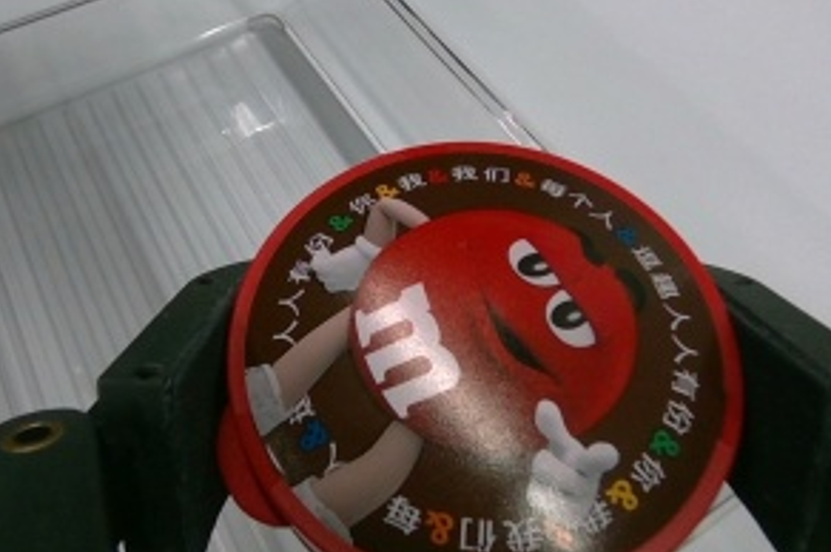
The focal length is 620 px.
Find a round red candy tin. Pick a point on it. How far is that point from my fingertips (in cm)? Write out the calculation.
Where the fingertips would meet: at (462, 297), depth ≈ 11.2 cm
Round red candy tin: at (485, 419), depth ≈ 6.4 cm
Ahead = object depth - fingertip depth = 6.4 - 11.2 = -4.8 cm
Right of the fingertips ≈ -0.2 cm
Down from the fingertips ≈ 1.0 cm
Total distance = √(ahead² + right² + down²) = √((-4.8)² + (-0.2)² + 1.0²) = 4.9 cm
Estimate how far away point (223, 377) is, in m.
0.072
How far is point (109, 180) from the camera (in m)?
0.237
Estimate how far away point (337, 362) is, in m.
0.066
